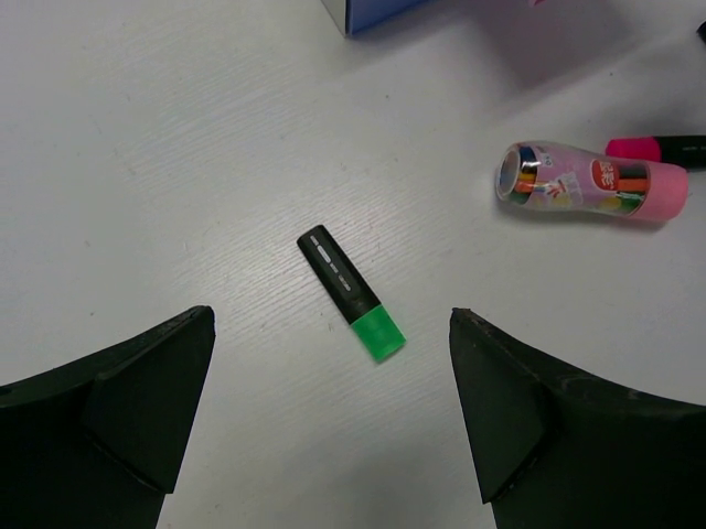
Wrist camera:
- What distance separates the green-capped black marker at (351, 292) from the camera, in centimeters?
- 30.4cm
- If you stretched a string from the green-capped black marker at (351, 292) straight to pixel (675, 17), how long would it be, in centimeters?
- 36.7cm
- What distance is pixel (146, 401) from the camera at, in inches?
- 4.0in
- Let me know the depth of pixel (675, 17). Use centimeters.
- 36.6cm
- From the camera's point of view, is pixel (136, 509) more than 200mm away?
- No
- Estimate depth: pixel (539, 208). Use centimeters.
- 30.9cm
